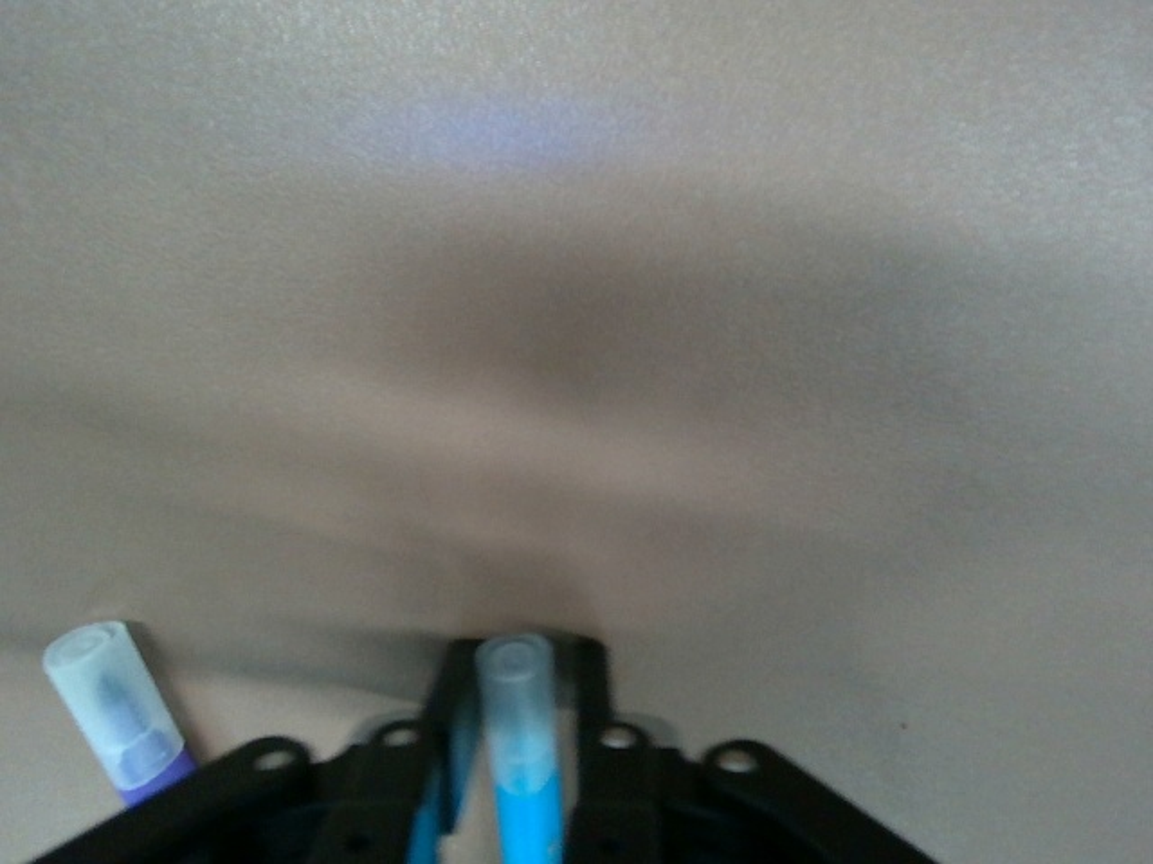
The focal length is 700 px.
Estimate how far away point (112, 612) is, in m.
0.15
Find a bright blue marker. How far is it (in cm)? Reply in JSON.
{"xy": [519, 756], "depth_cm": 14.3}
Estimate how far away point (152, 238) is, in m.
0.12
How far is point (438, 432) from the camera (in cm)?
13.5
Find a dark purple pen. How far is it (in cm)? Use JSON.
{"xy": [114, 710], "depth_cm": 15.1}
